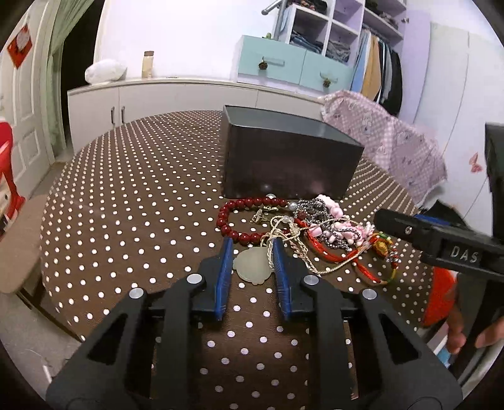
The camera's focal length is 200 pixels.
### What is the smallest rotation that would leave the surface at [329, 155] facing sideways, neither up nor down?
2°

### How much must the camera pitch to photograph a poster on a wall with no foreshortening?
37°

